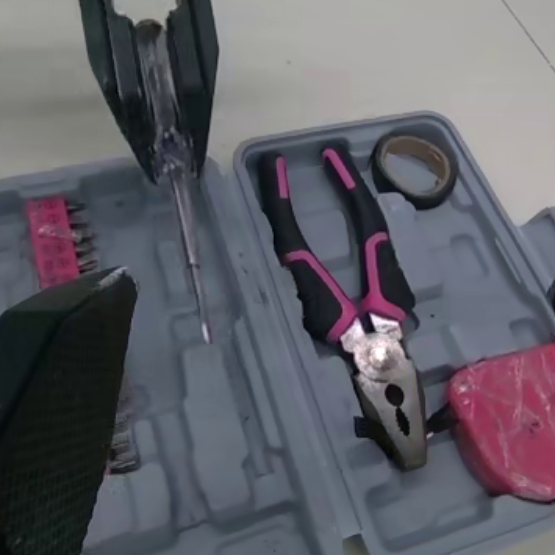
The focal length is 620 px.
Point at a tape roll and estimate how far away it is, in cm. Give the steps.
Location: (399, 143)
Opposite edges: (374, 152), (452, 188)
Size in pixels = sqrt((452 - 374)^2 + (188 - 152)^2) = 86 px
True size ≈ 4.3 cm
Distance from the camera = focal length * true size / size in pixels = 620 * 4.3 / 86 = 31.0 cm
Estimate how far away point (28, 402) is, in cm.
6.3
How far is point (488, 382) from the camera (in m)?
0.25
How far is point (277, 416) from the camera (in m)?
0.23
